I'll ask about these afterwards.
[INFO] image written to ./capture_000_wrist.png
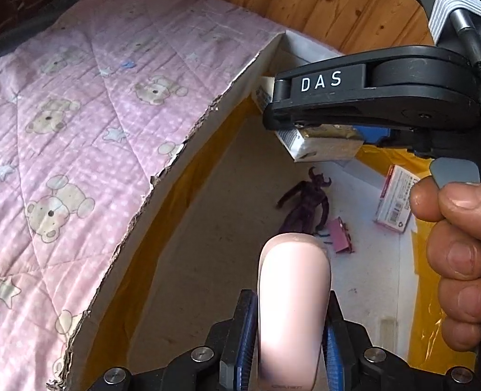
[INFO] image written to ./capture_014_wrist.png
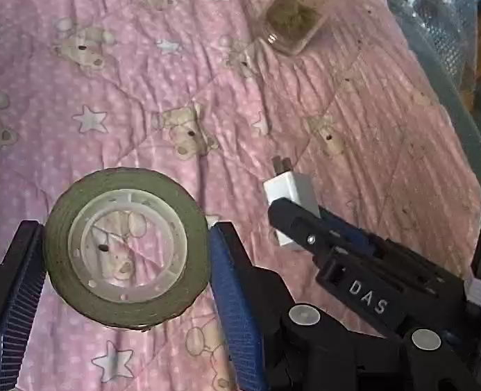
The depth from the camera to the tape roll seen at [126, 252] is 29 cm.
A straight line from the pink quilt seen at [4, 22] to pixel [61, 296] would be 32 cm long.
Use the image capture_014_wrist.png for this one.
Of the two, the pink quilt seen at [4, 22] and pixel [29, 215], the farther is the pink quilt seen at [4, 22].
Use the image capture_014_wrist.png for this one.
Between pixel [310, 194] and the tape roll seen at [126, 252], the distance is 13 cm.
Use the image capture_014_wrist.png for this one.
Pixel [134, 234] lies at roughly 30 cm from the camera.
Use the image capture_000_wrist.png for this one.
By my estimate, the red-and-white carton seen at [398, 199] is 29 cm from the camera.
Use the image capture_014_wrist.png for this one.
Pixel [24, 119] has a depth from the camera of 29 cm.
